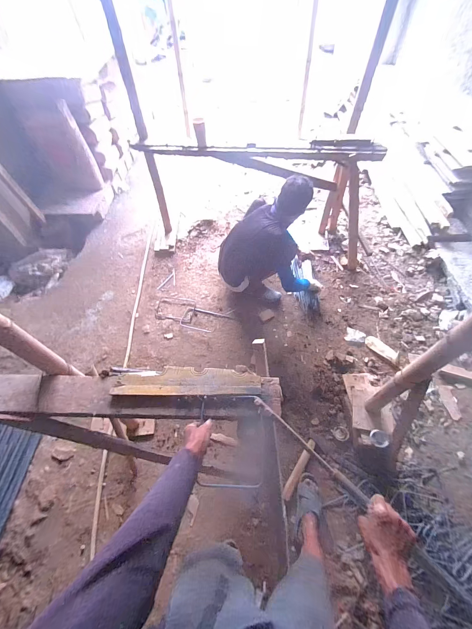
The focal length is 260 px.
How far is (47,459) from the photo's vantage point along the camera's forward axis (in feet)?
5.308

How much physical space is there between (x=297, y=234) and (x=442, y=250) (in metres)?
1.234

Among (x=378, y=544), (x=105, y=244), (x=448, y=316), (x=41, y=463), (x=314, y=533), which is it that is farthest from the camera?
(x=105, y=244)

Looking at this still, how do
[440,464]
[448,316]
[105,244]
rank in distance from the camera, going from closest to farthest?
[440,464] < [448,316] < [105,244]

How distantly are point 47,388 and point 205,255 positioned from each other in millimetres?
1624

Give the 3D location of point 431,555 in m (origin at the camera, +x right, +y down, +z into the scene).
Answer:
(0.874, 1.067, 1.153)

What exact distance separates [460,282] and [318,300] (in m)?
1.172

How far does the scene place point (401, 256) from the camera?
89.27 inches

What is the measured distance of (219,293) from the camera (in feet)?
6.573

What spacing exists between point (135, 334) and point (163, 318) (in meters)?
0.222

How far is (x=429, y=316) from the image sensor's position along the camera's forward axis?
189.6cm

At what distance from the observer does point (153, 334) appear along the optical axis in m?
1.897

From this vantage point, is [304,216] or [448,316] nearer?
[448,316]

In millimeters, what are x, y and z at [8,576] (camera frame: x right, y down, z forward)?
(-1146, 1318, 1379)

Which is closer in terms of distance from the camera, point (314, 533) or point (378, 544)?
point (378, 544)

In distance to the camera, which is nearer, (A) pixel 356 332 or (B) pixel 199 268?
(A) pixel 356 332

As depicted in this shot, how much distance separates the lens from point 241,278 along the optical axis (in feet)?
6.395

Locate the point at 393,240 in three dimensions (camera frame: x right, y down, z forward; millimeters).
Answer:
(1473, -694, 2383)

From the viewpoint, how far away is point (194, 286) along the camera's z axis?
2.061 metres

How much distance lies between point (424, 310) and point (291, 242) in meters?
1.137

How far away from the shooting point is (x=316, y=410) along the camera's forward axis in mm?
1549

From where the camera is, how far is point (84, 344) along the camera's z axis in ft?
6.249

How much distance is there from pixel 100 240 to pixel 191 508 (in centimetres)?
228.2
